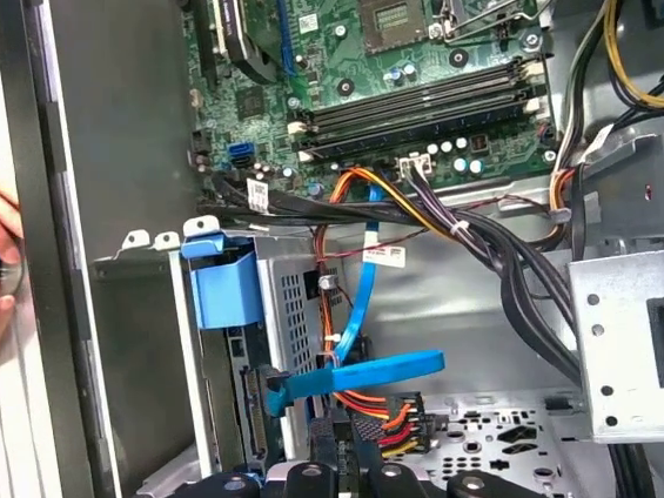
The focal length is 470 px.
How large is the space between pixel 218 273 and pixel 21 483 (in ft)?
1.35

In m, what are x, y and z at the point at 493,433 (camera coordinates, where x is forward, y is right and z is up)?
(0.273, 0.094, -0.108)

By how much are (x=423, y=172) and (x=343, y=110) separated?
75 millimetres

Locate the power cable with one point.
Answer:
[379, 410]

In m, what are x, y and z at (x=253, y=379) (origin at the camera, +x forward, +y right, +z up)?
(0.200, -0.034, -0.057)

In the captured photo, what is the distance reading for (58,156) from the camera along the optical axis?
20.4 centimetres

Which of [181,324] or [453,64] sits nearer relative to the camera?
[181,324]

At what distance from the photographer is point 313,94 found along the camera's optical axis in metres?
0.33

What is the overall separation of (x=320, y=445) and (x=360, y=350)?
16.6 centimetres

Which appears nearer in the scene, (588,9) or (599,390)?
(599,390)

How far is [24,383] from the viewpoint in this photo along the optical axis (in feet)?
1.42

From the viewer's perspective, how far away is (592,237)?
0.23 meters

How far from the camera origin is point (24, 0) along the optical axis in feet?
0.67

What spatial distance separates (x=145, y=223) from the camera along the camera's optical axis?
0.894ft

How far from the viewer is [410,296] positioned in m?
0.33

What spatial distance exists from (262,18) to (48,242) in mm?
189

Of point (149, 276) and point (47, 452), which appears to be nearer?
point (149, 276)

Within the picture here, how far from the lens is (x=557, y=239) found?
0.27m
